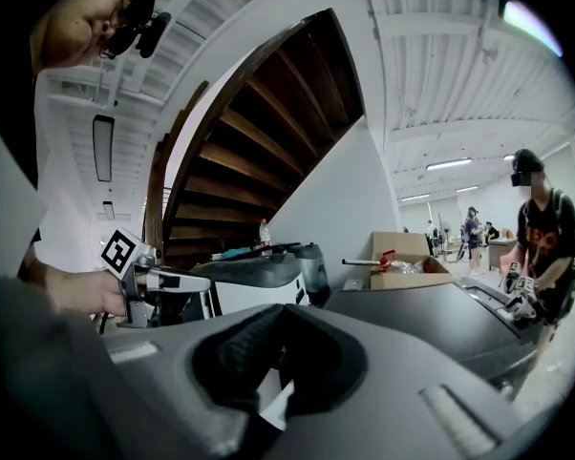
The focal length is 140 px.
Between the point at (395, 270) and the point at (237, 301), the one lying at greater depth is the point at (395, 270).
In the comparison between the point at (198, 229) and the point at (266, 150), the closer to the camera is the point at (266, 150).
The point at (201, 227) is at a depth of 146.0 cm.
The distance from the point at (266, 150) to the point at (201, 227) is 107.4 cm.
